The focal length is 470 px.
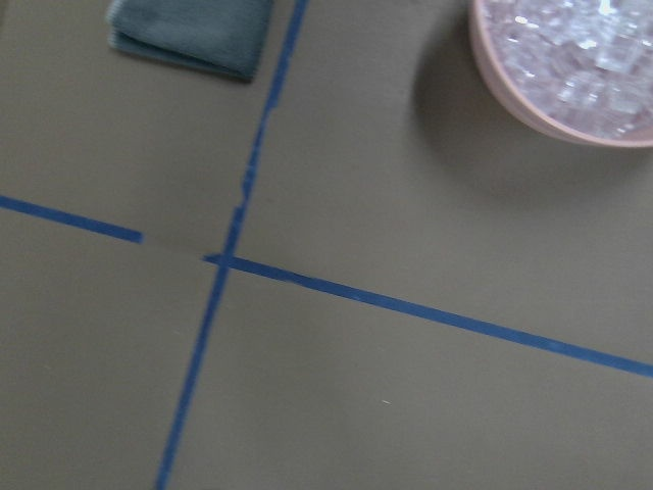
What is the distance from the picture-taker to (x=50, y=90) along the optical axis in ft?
1.268

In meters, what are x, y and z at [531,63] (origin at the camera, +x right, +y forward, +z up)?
(0.140, 0.323, 0.123)

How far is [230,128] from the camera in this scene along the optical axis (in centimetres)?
38.4

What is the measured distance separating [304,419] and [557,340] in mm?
215

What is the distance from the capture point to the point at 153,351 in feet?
1.278

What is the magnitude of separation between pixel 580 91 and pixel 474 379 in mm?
230

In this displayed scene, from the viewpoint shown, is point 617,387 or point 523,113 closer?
point 523,113

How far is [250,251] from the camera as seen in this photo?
385 millimetres

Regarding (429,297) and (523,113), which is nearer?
(523,113)

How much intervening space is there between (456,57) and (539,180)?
0.118m

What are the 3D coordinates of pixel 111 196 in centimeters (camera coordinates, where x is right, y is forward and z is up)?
(-17.7, 38.7, 3.9)

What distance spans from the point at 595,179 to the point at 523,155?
0.197 feet

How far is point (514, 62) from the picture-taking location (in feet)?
1.062

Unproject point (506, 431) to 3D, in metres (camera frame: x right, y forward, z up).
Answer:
(0.145, 0.384, -0.153)

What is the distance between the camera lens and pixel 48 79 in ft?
1.267

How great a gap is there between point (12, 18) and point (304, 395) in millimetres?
393

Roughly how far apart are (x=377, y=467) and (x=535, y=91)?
1.027 feet

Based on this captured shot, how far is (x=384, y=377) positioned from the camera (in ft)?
1.264

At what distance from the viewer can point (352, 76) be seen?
380 mm

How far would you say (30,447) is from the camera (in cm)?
39.5
